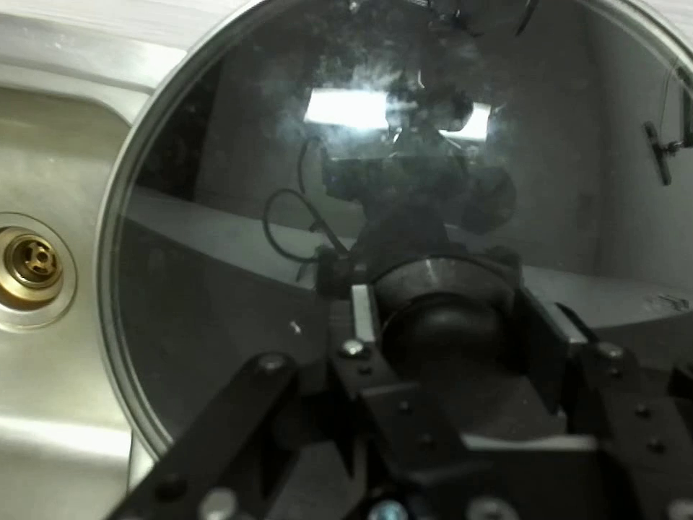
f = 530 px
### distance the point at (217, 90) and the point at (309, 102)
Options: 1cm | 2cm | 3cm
3cm

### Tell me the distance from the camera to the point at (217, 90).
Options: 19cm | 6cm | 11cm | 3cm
19cm

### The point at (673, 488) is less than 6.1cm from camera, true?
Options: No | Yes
No

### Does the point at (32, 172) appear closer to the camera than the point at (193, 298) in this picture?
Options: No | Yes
No

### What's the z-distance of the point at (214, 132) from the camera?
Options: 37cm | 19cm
19cm

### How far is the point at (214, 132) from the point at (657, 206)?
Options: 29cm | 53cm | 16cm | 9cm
16cm

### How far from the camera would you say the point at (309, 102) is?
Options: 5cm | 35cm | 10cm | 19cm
19cm

